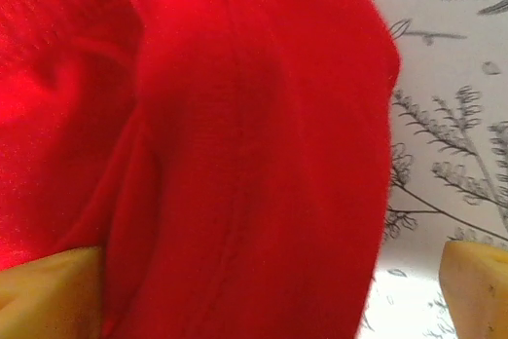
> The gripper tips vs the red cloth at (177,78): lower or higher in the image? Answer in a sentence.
In the image, the gripper tips appear lower than the red cloth at (177,78).
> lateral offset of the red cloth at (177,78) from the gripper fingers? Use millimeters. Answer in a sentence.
Lining my fingers up with the red cloth at (177,78) takes a sideways move of 22 mm left.
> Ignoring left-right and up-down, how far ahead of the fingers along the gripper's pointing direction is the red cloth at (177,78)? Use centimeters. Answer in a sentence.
Looking down the gripper's axis, the fingertips are behind the red cloth at (177,78) by 0.9 cm.
